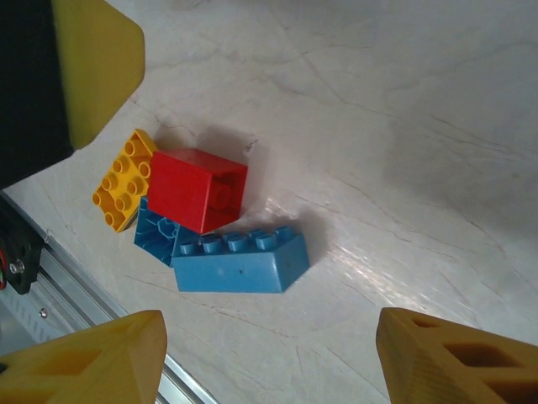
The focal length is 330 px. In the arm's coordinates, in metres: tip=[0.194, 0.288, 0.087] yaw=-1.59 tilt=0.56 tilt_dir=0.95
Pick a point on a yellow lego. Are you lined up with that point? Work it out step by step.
Yellow lego: pixel (126, 181)
Where the gripper would land: (343, 253)
Gap right in the image ≈ -0.126 m
Gap up in the image ≈ 0.034 m
Image right, in the arm's axes = (cos(yaw), sin(yaw)) = (cos(-1.59), sin(-1.59)) = (-0.019, -1.000)
Image up, in the arm's axes = (-sin(yaw), cos(yaw)) = (1.000, -0.019)
Move = gap right · image right + gap up · image up = -0.126 · (-0.019, -1.000) + 0.034 · (1.000, -0.019) = (0.036, 0.125) m
Goal = tip + move = (0.194, 0.288) + (0.036, 0.125) = (0.230, 0.413) m
Length of the move = √(0.036² + 0.125²) = 0.130 m
Lined up (within 0.02 m)? 0.130 ≥ 0.02, so no
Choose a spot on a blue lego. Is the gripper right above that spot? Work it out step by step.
Blue lego: pixel (258, 261)
Where the gripper would land: (343, 253)
Gap right in the image ≈ -0.029 m
Gap up in the image ≈ 0.000 m
Image right, in the arm's axes = (cos(yaw), sin(yaw)) = (cos(-1.59), sin(-1.59)) = (-0.019, -1.000)
Image up, in the arm's axes = (-sin(yaw), cos(yaw)) = (1.000, -0.019)
Move = gap right · image right + gap up · image up = -0.029 · (-0.019, -1.000) + 0.000 · (1.000, -0.019) = (0.001, 0.029) m
Goal = tip + move = (0.194, 0.288) + (0.001, 0.029) = (0.195, 0.317) m
Length of the move = √(0.001² + 0.029²) = 0.029 m
Lined up (within 0.02 m)? 0.029 ≥ 0.02, so no
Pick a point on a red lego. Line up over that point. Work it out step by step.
Red lego: pixel (197, 187)
Where the gripper would land: (343, 253)
Gap right in the image ≈ -0.061 m
Gap up in the image ≈ 0.033 m
Image right, in the arm's axes = (cos(yaw), sin(yaw)) = (cos(-1.59), sin(-1.59)) = (-0.019, -1.000)
Image up, in the arm's axes = (-sin(yaw), cos(yaw)) = (1.000, -0.019)
Move = gap right · image right + gap up · image up = -0.061 · (-0.019, -1.000) + 0.033 · (1.000, -0.019) = (0.034, 0.060) m
Goal = tip + move = (0.194, 0.288) + (0.034, 0.060) = (0.228, 0.348) m
Length of the move = √(0.034² + 0.060²) = 0.069 m
Lined up before the move (within 0.02 m)? 0.069 ≥ 0.02, so no
